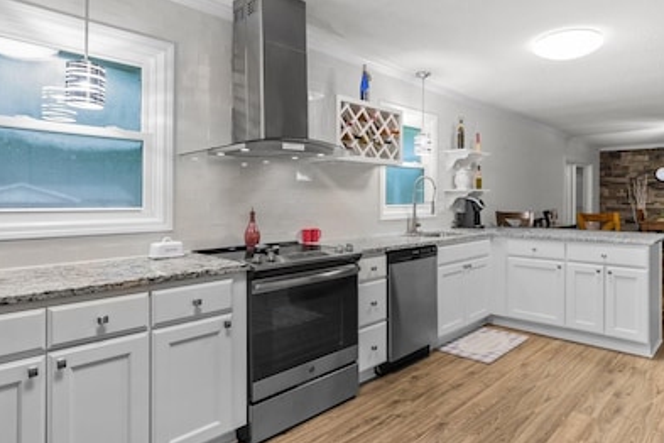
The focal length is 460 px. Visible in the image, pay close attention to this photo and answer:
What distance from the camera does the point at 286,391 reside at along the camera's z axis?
2474mm

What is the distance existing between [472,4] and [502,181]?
343 centimetres

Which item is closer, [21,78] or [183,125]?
[21,78]

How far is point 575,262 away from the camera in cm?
363

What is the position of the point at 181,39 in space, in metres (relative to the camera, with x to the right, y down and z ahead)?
(-0.86, -1.06, 2.69)

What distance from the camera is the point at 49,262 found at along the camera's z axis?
231 cm

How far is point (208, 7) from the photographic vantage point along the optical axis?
2758 millimetres

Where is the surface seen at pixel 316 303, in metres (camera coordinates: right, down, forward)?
(-0.07, 0.44, 2.57)

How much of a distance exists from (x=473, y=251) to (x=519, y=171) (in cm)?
276

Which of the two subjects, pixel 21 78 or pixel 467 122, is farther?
pixel 467 122

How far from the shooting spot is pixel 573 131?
7.23m

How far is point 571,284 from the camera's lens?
365cm

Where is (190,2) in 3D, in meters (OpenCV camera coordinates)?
(-0.81, -1.28, 2.69)

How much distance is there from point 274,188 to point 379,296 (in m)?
1.00

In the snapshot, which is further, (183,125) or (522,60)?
(522,60)

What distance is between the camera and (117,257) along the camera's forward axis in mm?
2514

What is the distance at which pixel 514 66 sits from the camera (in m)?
3.84

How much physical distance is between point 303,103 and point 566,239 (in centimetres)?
246

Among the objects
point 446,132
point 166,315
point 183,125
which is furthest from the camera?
point 446,132

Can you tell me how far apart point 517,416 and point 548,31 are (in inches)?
97.1

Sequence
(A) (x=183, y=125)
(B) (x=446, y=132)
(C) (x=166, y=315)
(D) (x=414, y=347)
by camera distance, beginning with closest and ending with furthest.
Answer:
(C) (x=166, y=315), (A) (x=183, y=125), (D) (x=414, y=347), (B) (x=446, y=132)

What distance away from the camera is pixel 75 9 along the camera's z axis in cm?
232

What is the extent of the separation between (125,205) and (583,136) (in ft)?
25.5
